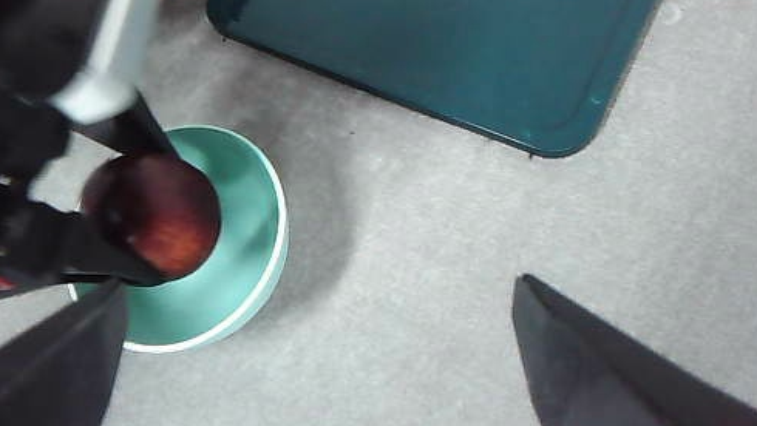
### Would moving the gripper 43 centimeters in its pointing direction leave it still before the teal bowl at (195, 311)?
no

### Say whether the arm needs to shift left or right to align with the teal bowl. Tell me briefly.
Left for the teal bowl.

### Which direction, up or down in its own view, must the hand go to point right at the teal bowl? Answer in a sentence.
Shift down.

### What is the Euclidean distance from the gripper fingertips to the dark green tray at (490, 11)? Round it. Tell me briefly.
34 centimeters from the fingertips.

